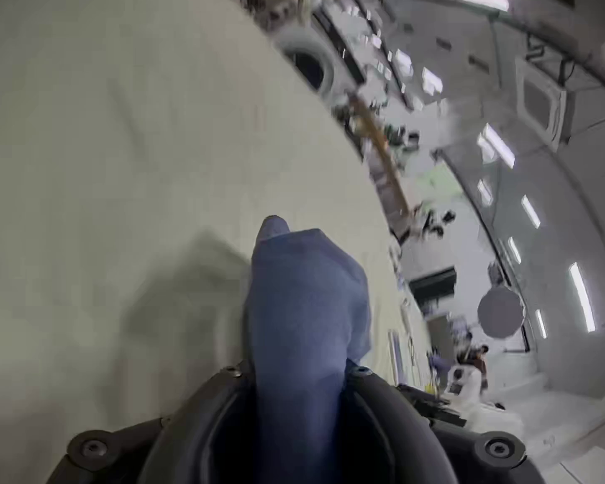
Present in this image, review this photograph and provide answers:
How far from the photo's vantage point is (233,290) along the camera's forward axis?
0.162m

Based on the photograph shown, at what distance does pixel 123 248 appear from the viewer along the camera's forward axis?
0.101m

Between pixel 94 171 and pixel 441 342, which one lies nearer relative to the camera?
pixel 94 171

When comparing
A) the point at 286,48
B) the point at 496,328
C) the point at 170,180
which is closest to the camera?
the point at 170,180

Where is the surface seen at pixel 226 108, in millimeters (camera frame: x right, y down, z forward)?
(-83, -150, 232)

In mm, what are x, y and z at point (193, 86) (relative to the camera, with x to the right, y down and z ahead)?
(-106, -156, 189)

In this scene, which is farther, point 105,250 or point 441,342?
point 441,342

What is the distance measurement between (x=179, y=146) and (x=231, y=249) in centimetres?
8.9

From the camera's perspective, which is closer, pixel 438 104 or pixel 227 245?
pixel 227 245

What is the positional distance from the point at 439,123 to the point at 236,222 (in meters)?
7.534

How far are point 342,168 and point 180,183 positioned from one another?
2.000 feet

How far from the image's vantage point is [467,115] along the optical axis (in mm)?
5265

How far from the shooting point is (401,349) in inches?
23.11

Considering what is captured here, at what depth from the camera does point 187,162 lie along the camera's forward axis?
0.522ft

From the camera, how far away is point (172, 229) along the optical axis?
0.133 m

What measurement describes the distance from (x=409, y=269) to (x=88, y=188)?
5342mm

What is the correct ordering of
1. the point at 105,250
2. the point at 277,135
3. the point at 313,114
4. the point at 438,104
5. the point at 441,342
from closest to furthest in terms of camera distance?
the point at 105,250, the point at 277,135, the point at 313,114, the point at 441,342, the point at 438,104

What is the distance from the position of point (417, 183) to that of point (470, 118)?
313.7 cm

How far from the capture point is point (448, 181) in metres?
4.800

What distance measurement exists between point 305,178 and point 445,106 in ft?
24.751

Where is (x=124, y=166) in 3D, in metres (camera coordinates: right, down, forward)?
(-0.104, -0.046, 0.110)

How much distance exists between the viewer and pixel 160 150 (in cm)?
13.8

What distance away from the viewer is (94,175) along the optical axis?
0.303 feet
